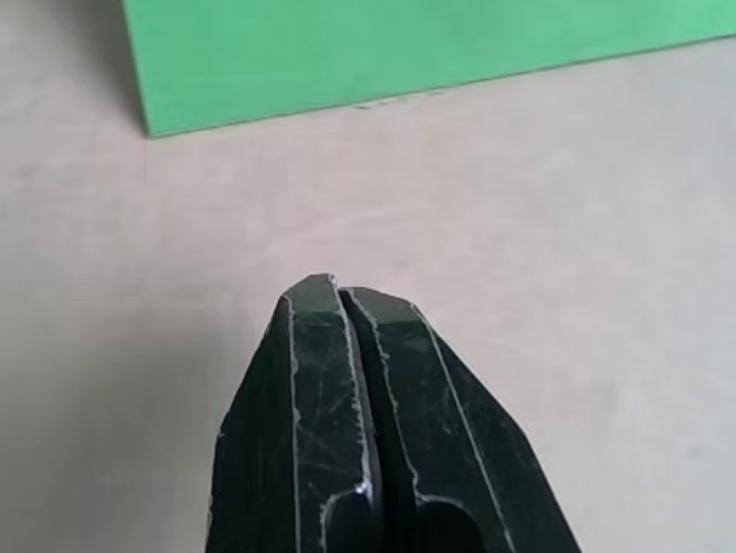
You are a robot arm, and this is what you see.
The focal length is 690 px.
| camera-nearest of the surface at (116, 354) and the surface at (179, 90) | The surface at (116, 354). |
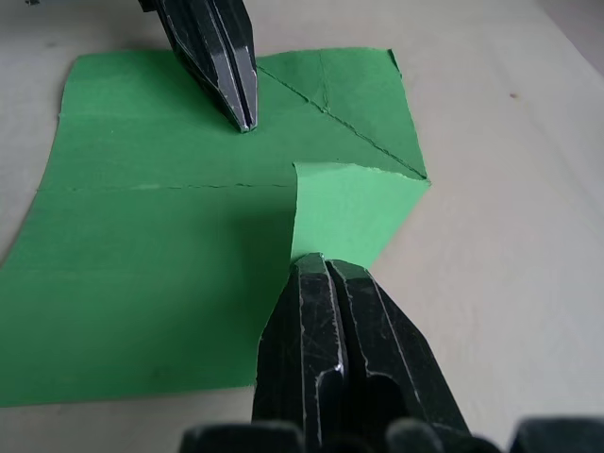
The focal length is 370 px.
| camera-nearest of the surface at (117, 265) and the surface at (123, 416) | The surface at (123, 416). |
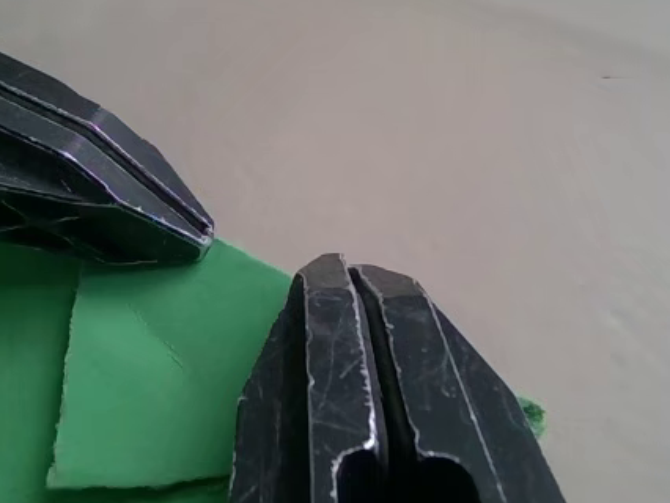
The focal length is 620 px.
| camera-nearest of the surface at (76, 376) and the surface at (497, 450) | The surface at (497, 450). |
